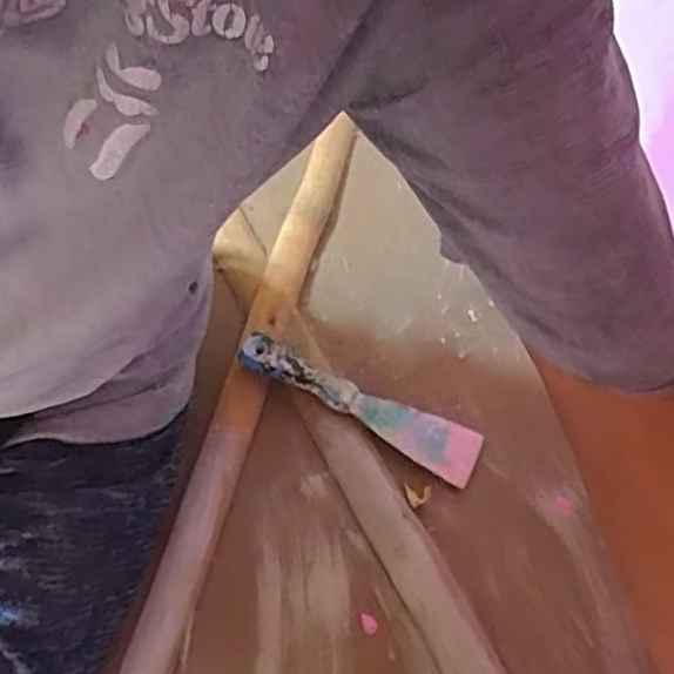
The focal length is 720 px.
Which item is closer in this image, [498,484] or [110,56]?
[110,56]

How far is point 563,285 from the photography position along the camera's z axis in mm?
224

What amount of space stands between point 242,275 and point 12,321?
1.045 feet

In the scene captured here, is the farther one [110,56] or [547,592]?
[547,592]

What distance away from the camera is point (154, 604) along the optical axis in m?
0.51

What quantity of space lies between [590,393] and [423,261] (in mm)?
395

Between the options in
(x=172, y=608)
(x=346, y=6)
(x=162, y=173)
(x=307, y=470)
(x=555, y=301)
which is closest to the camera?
(x=346, y=6)

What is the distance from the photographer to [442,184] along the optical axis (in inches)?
9.44

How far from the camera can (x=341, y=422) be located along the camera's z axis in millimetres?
570

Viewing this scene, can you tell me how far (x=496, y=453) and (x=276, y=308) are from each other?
0.22m

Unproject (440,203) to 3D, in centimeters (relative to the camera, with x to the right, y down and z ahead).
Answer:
(3.6, -4.6, 24.9)

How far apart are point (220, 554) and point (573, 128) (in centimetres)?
42.9

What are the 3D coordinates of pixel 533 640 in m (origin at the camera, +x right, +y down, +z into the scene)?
(0.139, 0.214, 0.506)

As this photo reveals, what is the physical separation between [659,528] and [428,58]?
17.5 cm

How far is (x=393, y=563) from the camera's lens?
52.9 centimetres

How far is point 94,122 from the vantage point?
25.9 centimetres

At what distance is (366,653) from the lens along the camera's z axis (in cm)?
50.5

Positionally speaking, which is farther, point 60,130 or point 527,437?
point 527,437

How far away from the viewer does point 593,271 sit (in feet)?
0.72

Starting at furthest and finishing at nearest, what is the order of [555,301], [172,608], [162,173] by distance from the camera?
1. [172,608]
2. [162,173]
3. [555,301]

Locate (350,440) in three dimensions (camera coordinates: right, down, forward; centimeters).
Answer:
(1.1, 8.2, 56.4)

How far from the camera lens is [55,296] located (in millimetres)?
316

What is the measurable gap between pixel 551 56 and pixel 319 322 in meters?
0.43
